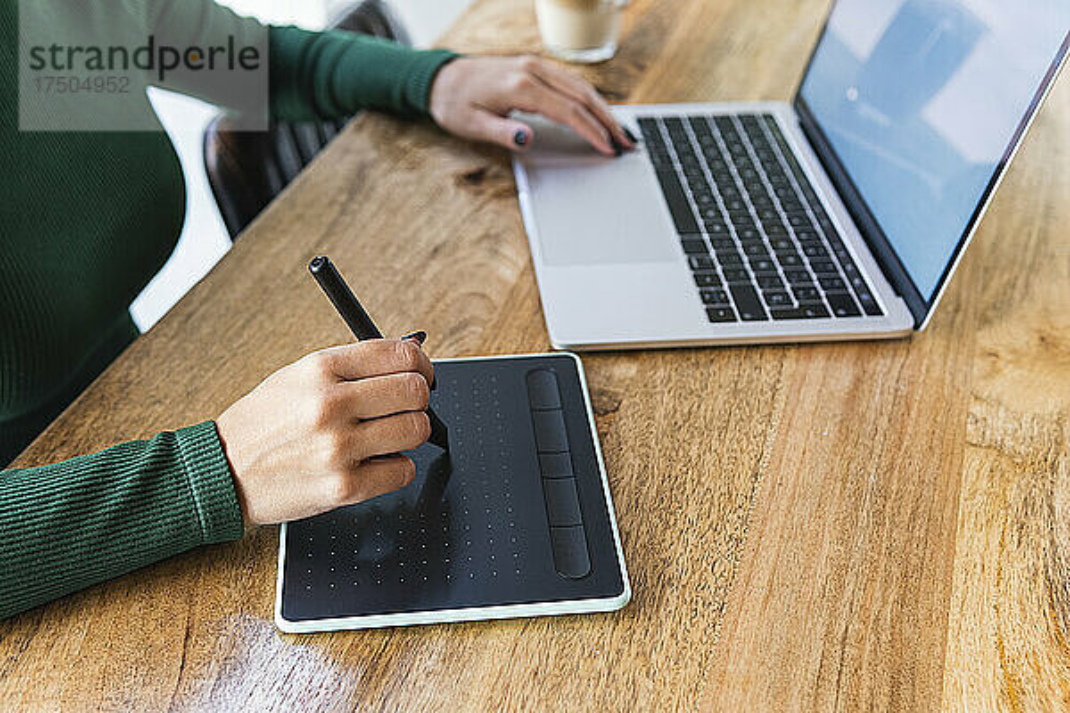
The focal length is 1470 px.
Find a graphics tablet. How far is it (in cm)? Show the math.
Location: (471, 514)
Opposite edges: (282, 628), (596, 439)
Apparent span = √((596 − 282)² + (628 − 439)²) = 366 px
Real span ≈ 19.8 cm
Depth = focal length × real span / apparent span = 1470 × 19.8 / 366 = 79.5 cm
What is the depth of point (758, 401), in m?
0.89
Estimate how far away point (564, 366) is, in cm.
89.8
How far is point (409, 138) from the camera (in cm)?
114.2
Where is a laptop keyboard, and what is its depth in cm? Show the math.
Location: (751, 221)
Opposite edges: (667, 116), (828, 316)
Apparent span = √((828 − 667)² + (316 − 116)²) = 257 px
Real span ≈ 17.7 cm
Depth = focal length × real span / apparent span = 1470 × 17.7 / 257 = 101.2 cm
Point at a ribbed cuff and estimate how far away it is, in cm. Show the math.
Location: (209, 482)
Opposite edges: (195, 426), (227, 540)
Apparent span = √((227 − 195)² + (540 − 426)²) = 118 px
Real span ≈ 6.3 cm
Depth = focal length × real span / apparent span = 1470 × 6.3 / 118 = 78.5 cm
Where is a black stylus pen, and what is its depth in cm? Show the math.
Location: (362, 325)
Opposite edges: (314, 257), (448, 450)
Apparent span = √((448 − 314)² + (450 − 257)²) = 235 px
Real span ≈ 12.6 cm
Depth = focal length × real span / apparent span = 1470 × 12.6 / 235 = 78.8 cm
